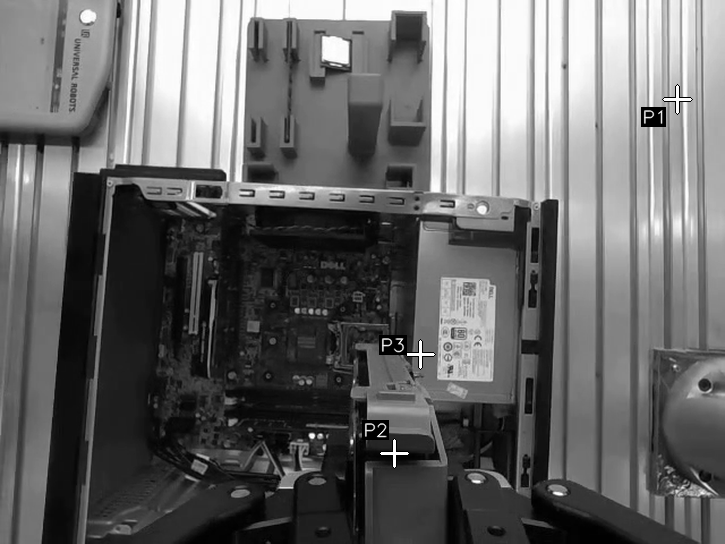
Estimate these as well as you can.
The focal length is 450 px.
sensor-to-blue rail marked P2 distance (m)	0.12
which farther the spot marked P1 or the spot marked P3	spot marked P1
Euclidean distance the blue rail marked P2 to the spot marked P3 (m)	0.22
